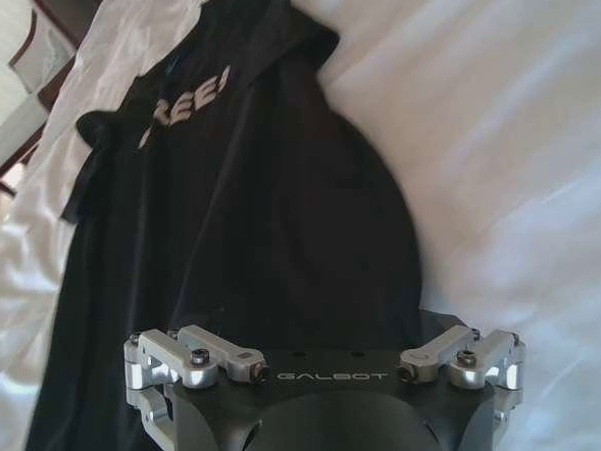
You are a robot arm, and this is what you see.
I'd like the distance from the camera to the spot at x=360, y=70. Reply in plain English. From the viewpoint of this photo, the spot at x=360, y=70 is 33.7 cm away.
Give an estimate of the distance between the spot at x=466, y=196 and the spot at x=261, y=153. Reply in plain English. From the spot at x=466, y=196 to the spot at x=261, y=153 it is 17.9 cm.
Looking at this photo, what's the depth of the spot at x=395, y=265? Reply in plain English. Seen from the camera, the spot at x=395, y=265 lies at a depth of 23.7 cm.
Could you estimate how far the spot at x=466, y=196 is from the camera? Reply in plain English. The spot at x=466, y=196 has a depth from the camera of 23.5 cm.
